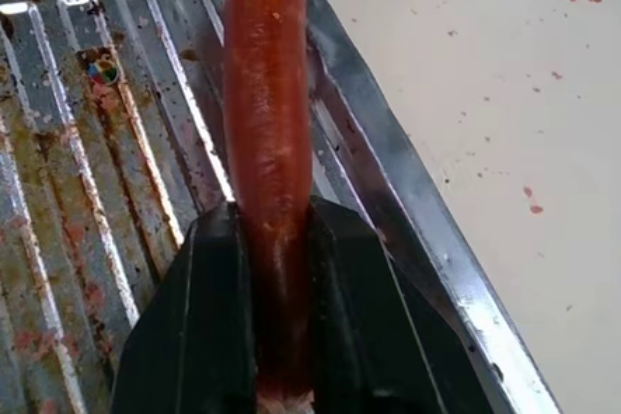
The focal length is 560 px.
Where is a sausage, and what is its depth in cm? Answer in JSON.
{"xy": [268, 117], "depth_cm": 9.6}
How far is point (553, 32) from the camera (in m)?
0.163
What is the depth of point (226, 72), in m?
0.104
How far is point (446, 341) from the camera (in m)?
0.064
